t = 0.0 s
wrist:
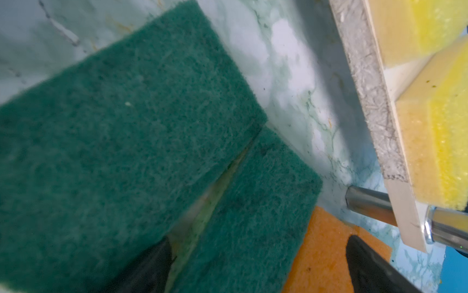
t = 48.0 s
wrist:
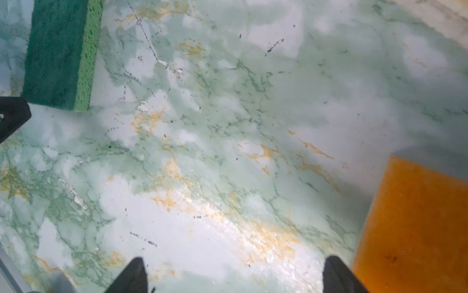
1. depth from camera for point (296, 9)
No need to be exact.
163mm
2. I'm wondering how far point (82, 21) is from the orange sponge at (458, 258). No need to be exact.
278mm
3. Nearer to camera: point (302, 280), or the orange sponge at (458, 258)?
the orange sponge at (458, 258)
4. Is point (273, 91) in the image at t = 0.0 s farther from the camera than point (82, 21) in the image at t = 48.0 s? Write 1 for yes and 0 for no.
0
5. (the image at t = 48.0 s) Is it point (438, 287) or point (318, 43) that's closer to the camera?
point (438, 287)
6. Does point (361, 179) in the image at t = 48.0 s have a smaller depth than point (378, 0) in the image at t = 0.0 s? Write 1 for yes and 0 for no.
0
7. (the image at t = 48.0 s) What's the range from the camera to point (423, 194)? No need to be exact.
123mm
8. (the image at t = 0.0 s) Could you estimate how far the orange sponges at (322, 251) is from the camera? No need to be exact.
134mm
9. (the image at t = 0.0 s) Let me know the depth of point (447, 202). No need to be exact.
92mm
